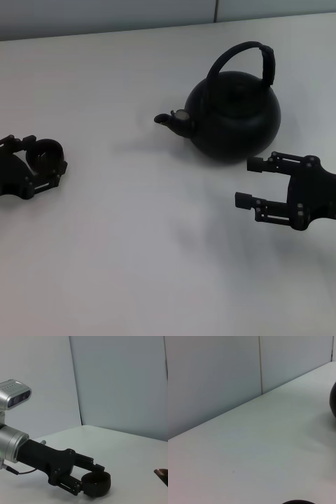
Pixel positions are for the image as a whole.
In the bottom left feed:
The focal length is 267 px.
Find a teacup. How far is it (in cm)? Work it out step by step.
Location: (95, 483)
Edge pixels: (81, 485), (110, 483)
Size in the image = sqrt((110 - 81)**2 + (485 - 483)**2) = 29 px
Physical size ~ 4.9 cm
Distance from the camera = focal length * physical size / size in the image = 267 * 4.9 / 29 = 45.1 cm
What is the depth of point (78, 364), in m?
0.927
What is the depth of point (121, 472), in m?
0.536
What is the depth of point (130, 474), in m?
0.519
